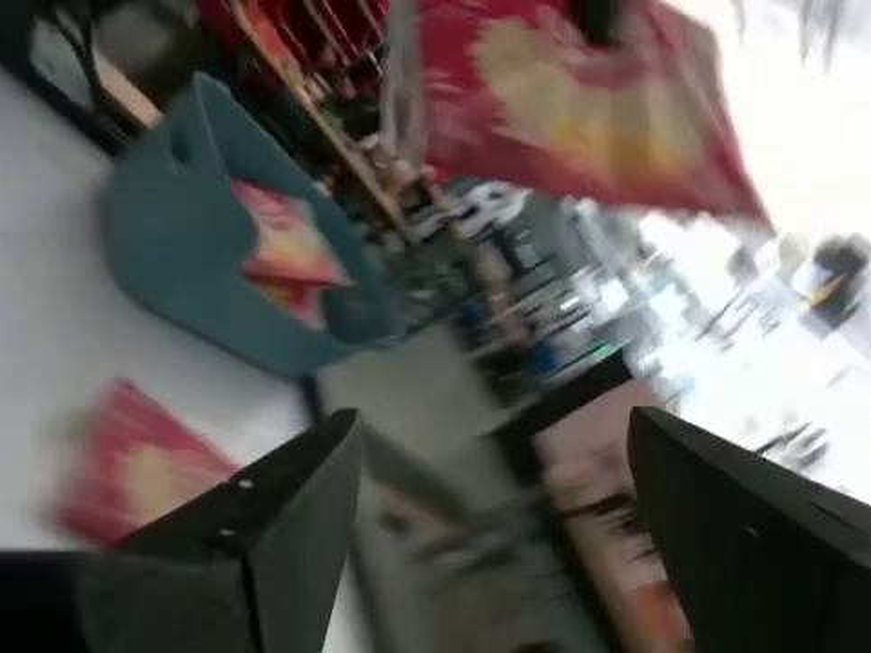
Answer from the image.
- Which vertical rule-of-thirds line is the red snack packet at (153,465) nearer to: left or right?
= left
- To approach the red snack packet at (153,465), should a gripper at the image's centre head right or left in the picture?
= left
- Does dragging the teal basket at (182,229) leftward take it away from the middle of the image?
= yes
